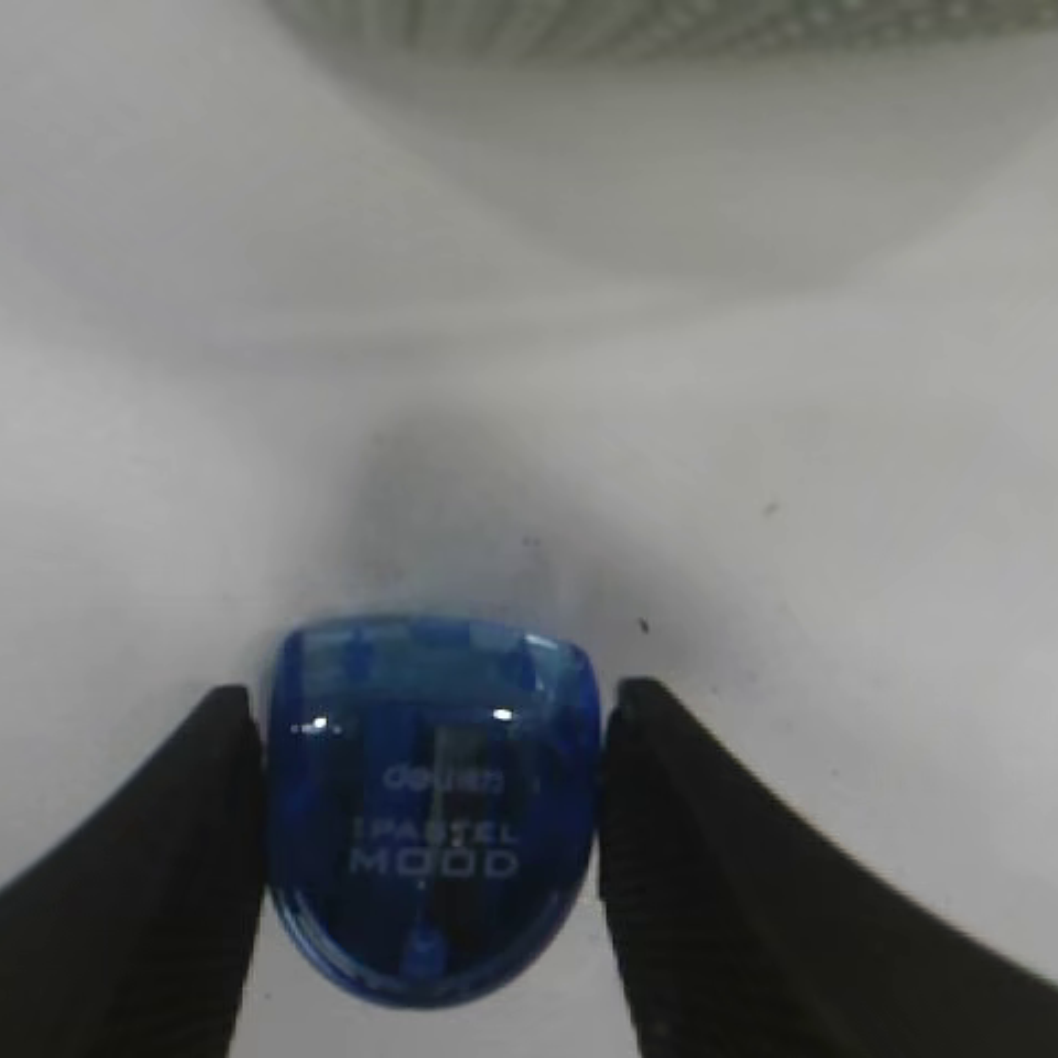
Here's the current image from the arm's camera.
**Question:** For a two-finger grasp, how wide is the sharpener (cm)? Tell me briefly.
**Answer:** 3.4 centimetres

